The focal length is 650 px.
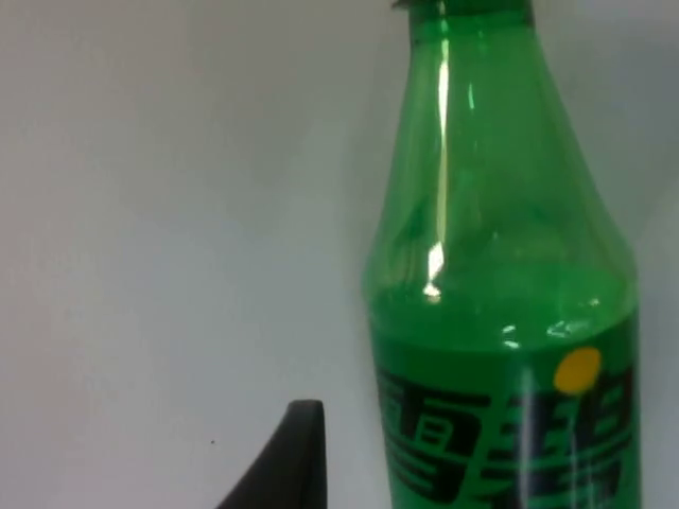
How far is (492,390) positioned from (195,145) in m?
0.096

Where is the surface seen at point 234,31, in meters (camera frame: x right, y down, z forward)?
(-0.027, -0.059, 0.163)

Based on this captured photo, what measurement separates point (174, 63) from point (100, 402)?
0.097 m

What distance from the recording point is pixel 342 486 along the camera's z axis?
19.6cm

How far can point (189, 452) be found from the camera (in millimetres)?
193

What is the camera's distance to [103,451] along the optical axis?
0.630ft

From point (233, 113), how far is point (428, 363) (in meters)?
0.080

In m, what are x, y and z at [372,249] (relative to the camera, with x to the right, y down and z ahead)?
(0.008, -0.005, 0.176)

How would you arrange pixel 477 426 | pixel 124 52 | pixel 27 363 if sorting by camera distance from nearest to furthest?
1. pixel 477 426
2. pixel 124 52
3. pixel 27 363

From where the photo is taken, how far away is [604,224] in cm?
17.1

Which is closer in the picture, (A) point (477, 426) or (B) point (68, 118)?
(A) point (477, 426)

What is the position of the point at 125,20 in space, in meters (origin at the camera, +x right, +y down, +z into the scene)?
(-0.054, -0.061, 0.162)

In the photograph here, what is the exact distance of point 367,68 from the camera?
0.544 ft

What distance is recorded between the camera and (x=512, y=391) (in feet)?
0.464

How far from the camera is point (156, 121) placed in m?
0.168

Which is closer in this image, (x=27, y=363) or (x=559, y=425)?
(x=559, y=425)

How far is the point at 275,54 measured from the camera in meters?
0.165

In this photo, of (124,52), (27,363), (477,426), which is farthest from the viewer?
(27,363)

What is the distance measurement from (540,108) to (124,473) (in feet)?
0.509

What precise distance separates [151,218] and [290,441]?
9.6 cm

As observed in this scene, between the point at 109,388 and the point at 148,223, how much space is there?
0.164 feet

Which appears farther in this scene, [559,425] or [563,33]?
[563,33]

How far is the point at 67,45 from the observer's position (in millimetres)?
163
